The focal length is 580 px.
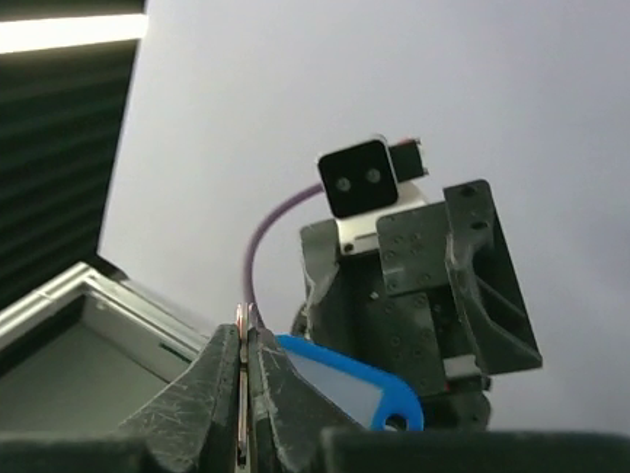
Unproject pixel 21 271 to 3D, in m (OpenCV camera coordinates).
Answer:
(-1.771, 0.207, 3.278)

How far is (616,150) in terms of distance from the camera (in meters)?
0.593

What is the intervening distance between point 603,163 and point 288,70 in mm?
345

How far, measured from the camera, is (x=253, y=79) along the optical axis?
69.2cm

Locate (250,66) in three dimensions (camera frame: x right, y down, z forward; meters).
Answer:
(-0.077, -0.202, 0.687)

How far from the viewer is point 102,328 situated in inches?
139.89

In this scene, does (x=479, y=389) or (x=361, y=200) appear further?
(x=361, y=200)

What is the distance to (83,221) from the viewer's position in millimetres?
3599

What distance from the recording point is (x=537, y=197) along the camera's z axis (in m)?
0.633

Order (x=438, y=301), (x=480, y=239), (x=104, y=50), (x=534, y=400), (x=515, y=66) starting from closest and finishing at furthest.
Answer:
(x=480, y=239)
(x=438, y=301)
(x=515, y=66)
(x=534, y=400)
(x=104, y=50)

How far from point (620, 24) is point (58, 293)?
2.532 ft

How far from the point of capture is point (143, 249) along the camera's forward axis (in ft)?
2.821

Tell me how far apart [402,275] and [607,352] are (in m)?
0.487

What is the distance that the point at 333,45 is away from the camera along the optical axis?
644 millimetres

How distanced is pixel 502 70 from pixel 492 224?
37.5cm

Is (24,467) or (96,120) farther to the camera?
(96,120)

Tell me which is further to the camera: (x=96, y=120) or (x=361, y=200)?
(x=96, y=120)

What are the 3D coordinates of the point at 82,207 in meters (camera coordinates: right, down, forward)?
(-1.485, -0.188, 3.535)

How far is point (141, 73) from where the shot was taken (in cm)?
74.6

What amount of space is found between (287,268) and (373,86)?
26.3 centimetres

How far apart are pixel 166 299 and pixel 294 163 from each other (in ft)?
1.067

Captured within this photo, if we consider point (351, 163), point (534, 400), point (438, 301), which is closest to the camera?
point (438, 301)

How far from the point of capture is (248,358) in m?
0.129
